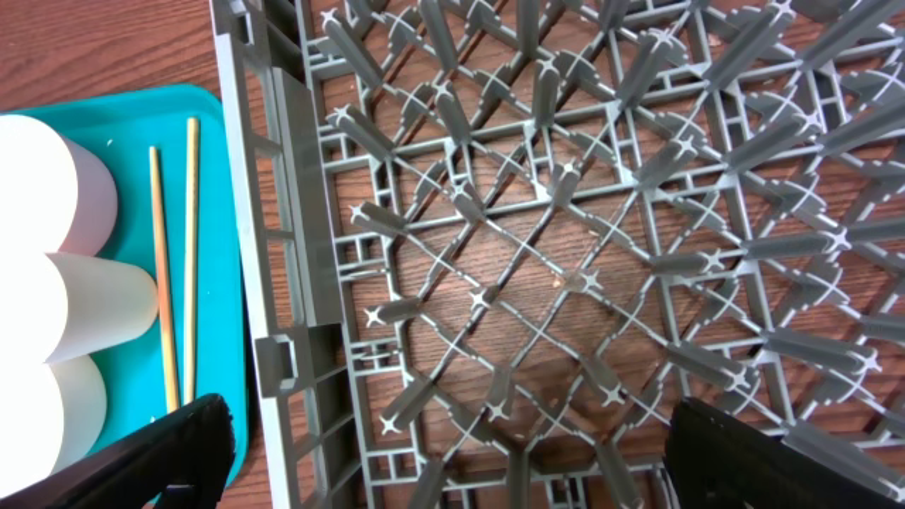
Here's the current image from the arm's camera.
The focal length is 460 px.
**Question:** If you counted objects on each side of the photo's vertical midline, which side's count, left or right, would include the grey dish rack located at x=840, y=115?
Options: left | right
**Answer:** right

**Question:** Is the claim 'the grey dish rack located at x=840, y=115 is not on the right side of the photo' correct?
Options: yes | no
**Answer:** no

